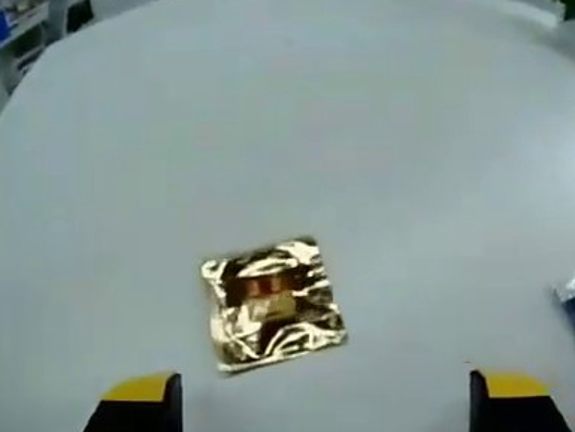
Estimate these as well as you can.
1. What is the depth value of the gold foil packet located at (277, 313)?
around 15.5 cm
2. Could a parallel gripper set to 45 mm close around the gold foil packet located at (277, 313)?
no
